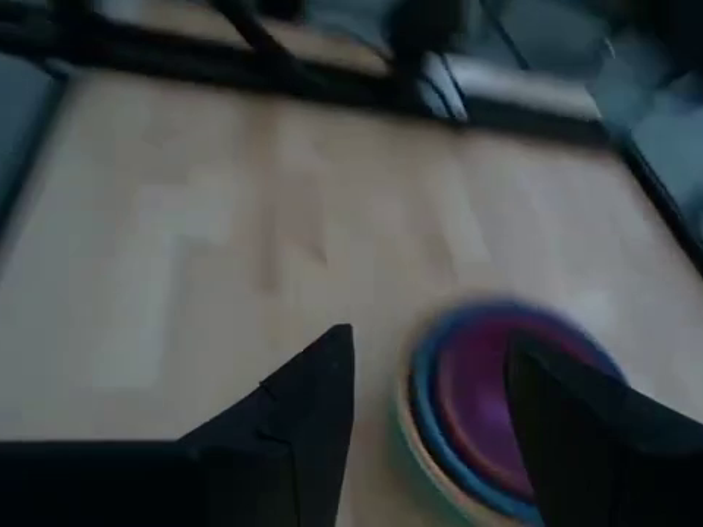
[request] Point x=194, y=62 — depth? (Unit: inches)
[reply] Maybe 21.7 inches.
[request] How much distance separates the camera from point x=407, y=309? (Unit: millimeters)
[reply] Roughly 418 millimeters.
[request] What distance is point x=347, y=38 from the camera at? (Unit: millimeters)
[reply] Close to 671 millimeters.
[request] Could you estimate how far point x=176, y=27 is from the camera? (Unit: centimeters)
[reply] 58.4 centimeters from the camera.
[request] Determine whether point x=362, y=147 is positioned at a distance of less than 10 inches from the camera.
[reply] no
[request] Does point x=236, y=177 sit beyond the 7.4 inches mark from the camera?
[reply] yes
